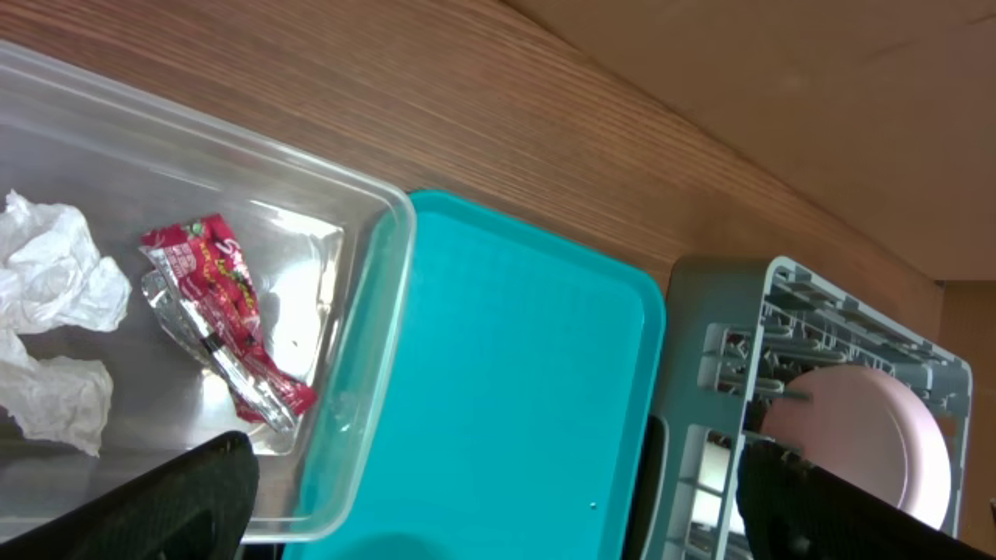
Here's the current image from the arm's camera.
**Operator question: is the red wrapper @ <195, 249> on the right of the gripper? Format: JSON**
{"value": false}

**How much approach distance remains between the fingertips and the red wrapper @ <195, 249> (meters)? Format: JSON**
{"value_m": 0.193}

